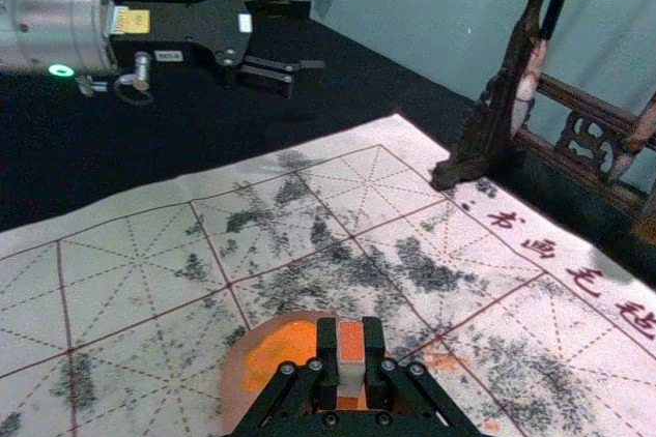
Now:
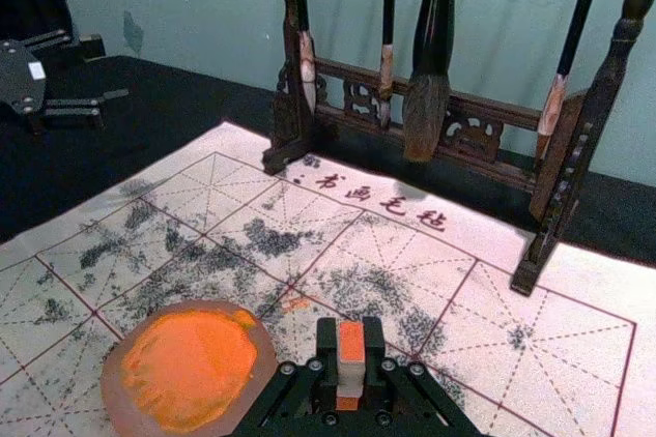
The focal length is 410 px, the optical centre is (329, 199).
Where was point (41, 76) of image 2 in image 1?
[248, 30]
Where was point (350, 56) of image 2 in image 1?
[570, 75]
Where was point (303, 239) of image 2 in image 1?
[461, 282]
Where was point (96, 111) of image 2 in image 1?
[289, 78]
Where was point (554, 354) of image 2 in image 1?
out of view
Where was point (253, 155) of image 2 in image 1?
[420, 161]
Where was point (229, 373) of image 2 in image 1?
hidden
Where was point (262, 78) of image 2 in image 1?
[448, 75]
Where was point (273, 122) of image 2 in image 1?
[461, 134]
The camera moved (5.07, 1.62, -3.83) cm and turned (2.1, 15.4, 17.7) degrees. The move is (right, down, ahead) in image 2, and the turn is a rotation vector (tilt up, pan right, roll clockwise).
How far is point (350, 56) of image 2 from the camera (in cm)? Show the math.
In image 1: (570, 75)
Lens distortion: small
Corrected for the turn = (570, 75) rotated by (-2.1, -15.4, -17.7) degrees = (399, 58)
Parallax in x = 399 - 350 = 49 px
Pixels from centre = 399 - 329 = 70 px
Depth = (focal length * move right - pixels from centre * move ahead) / parallax = (410 * 5.07 - 70 * (-3.83)) / 49 = (2078.7 - (-268.1)) / 49 = 2346.8 / 49 = 47.9 cm
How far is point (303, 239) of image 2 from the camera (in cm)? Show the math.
In image 1: (461, 282)
Lens distortion: small
Corrected for the turn = (461, 282) rotated by (-2.1, -15.4, -17.7) degrees = (369, 267)
Parallax in x = 369 - 303 = 66 px
Pixels from centre = 369 - 329 = 40 px
Depth = (focal length * move right - pixels from centre * move ahead) / parallax = (410 * 5.07 - 40 * (-3.83)) / 66 = (2078.7 - (-153.2)) / 66 = 2231.9 / 66 = 33.8 cm
